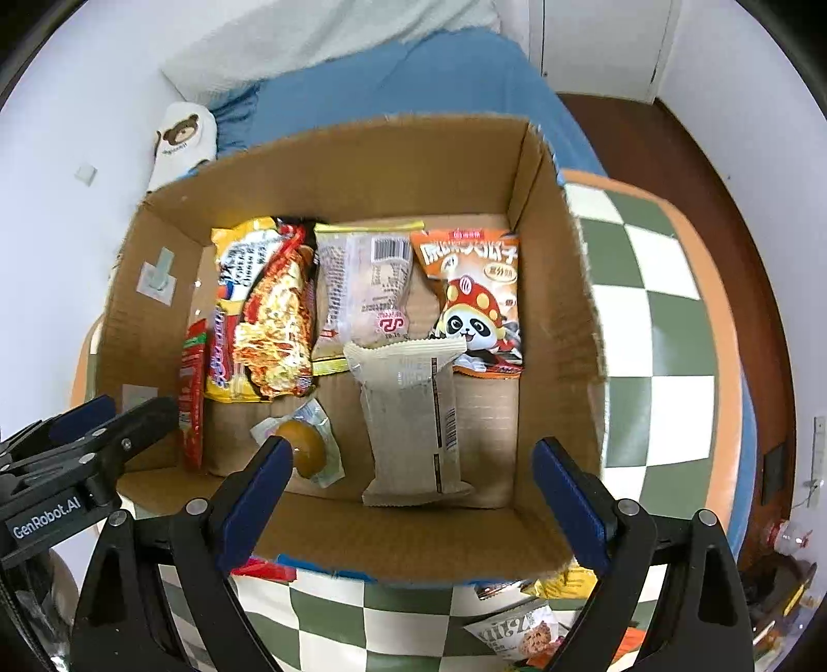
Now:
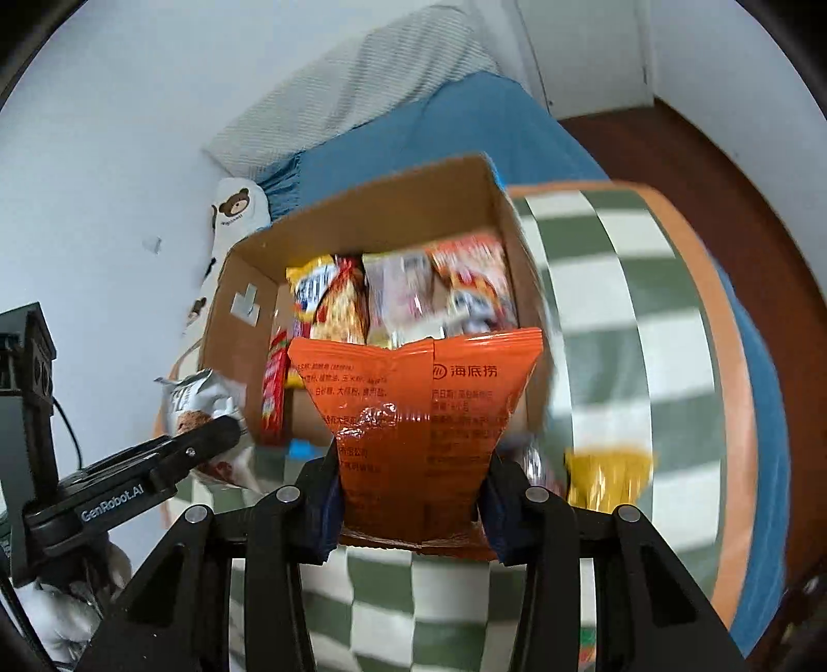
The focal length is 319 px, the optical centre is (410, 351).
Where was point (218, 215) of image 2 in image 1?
[162, 142]
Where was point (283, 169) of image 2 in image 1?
[240, 96]
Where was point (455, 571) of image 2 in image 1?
[412, 617]
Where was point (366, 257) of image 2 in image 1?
[320, 228]
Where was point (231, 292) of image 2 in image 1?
[139, 260]
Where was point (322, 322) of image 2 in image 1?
[252, 319]
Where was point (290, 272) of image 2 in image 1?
[216, 234]
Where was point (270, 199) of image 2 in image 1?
[219, 128]
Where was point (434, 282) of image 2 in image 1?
[414, 282]
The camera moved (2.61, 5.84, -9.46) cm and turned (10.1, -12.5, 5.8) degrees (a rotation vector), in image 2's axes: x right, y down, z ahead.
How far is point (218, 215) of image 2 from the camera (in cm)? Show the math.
In image 1: (162, 142)
Lens distortion: too large to triangulate
Depth by eye: about 123.6 cm
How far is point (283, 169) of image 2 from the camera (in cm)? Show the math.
In image 1: (240, 96)
Lens distortion: too large to triangulate
Depth by eye: about 140.9 cm
